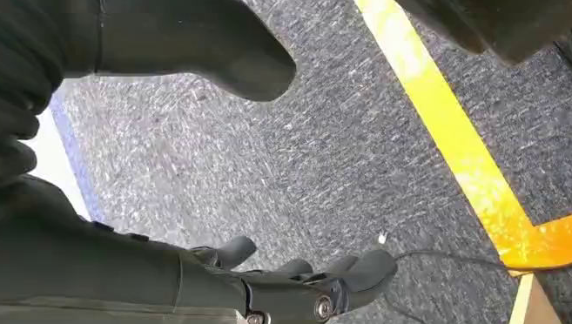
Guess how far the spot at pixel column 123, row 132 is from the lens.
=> 112.3 cm
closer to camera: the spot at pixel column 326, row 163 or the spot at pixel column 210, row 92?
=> the spot at pixel column 326, row 163
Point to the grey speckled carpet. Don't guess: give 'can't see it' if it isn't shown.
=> column 343, row 132
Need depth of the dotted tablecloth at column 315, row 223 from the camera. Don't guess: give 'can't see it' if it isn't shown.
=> can't see it
